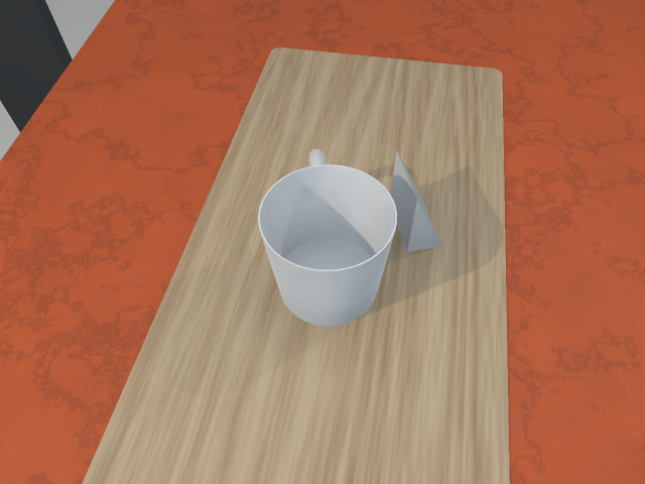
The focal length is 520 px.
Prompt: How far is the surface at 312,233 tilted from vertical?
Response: 6 degrees

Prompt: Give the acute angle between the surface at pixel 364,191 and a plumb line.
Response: 5 degrees

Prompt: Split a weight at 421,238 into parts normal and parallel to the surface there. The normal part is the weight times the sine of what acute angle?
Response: 0 degrees

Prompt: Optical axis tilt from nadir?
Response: 37 degrees

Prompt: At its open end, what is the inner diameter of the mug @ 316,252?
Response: 8 centimetres

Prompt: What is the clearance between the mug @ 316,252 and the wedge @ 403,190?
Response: 2 centimetres

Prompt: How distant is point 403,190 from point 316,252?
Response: 7 centimetres

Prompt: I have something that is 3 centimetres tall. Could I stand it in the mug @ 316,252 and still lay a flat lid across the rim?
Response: Yes

